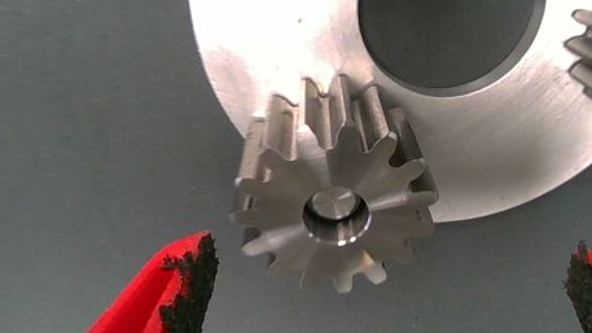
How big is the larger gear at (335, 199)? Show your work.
Actual size ≈ 5.4 cm
Opposite edges: (316, 283), (360, 94)
Size in pixels = √((360 - 316)² + (283 - 94)²) = 194 px
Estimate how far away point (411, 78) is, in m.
0.151
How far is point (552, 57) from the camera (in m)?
0.145
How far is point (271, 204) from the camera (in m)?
0.122
